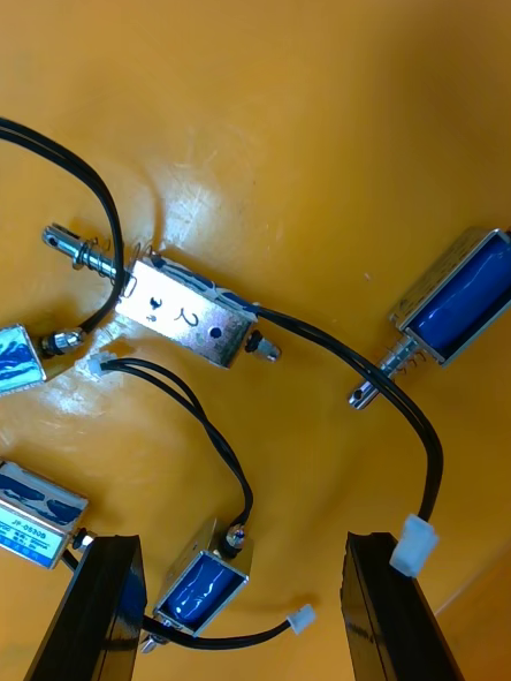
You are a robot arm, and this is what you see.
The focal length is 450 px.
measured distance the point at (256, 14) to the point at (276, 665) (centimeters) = 18.6
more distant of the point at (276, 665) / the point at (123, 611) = point at (276, 665)
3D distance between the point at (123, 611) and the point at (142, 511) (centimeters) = 5.1
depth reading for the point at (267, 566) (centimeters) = 13.8
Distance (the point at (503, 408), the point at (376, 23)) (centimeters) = 9.9
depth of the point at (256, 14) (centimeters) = 9.9
